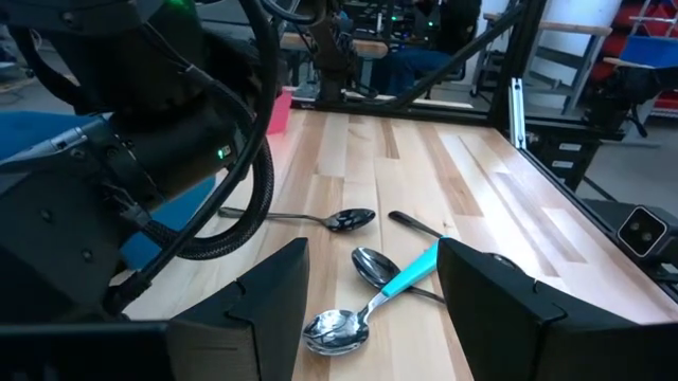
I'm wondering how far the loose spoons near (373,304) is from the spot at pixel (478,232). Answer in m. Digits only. 0.177
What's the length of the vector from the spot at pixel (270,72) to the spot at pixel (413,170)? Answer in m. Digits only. 0.391
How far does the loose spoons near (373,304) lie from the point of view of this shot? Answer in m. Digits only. 0.273
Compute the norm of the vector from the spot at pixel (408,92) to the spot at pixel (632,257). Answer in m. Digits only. 0.491
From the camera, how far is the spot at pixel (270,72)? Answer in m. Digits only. 0.146
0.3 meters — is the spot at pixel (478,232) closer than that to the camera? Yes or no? no
